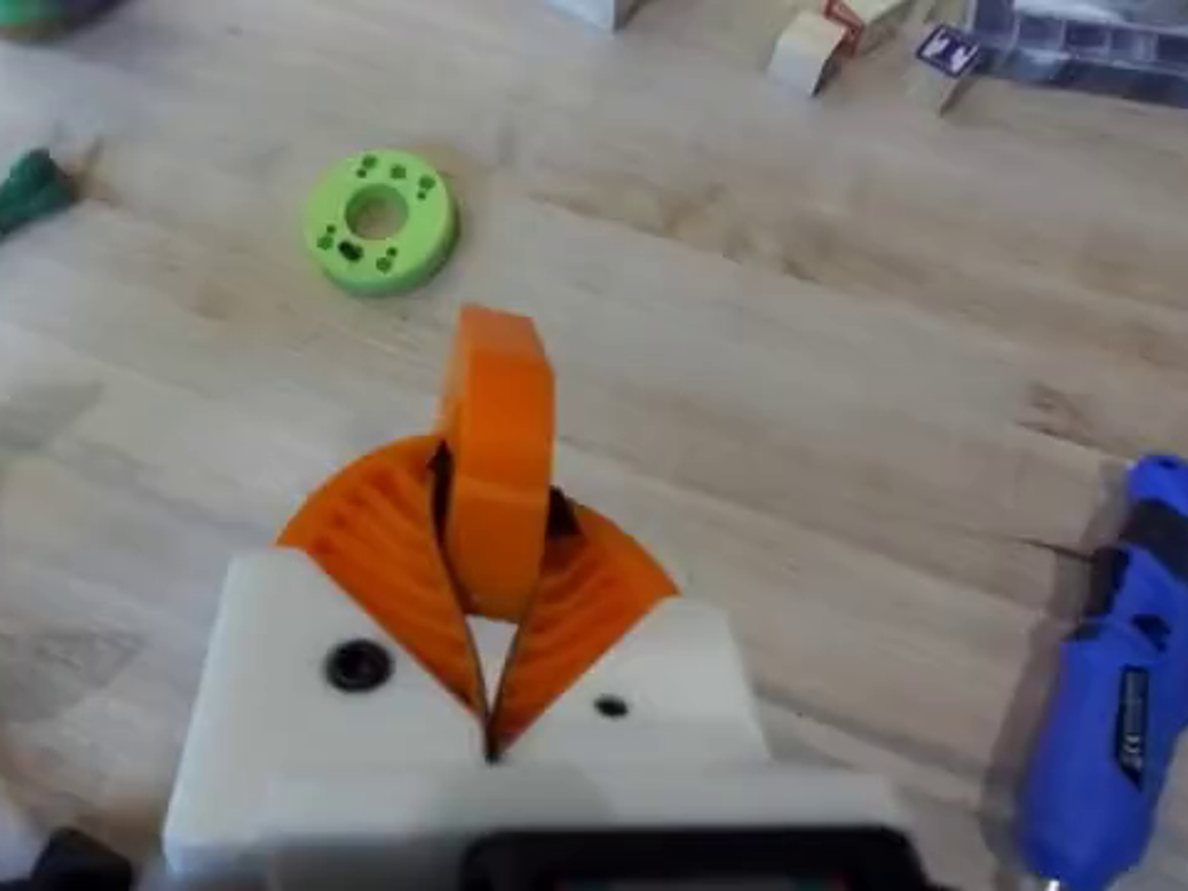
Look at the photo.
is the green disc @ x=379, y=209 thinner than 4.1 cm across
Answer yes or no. no
